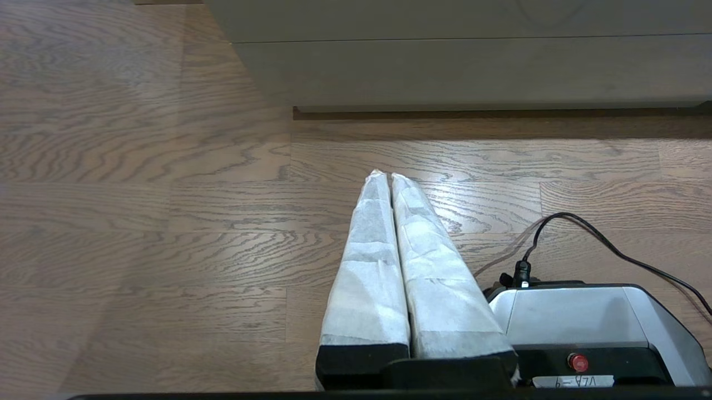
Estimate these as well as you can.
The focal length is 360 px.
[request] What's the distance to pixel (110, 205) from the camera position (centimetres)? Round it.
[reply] 91
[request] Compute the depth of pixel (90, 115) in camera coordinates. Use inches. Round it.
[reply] 37
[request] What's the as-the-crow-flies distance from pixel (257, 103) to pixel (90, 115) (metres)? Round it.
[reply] 0.44
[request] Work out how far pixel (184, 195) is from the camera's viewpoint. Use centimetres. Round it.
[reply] 91
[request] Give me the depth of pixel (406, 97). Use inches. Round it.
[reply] 32
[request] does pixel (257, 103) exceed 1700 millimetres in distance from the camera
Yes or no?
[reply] no
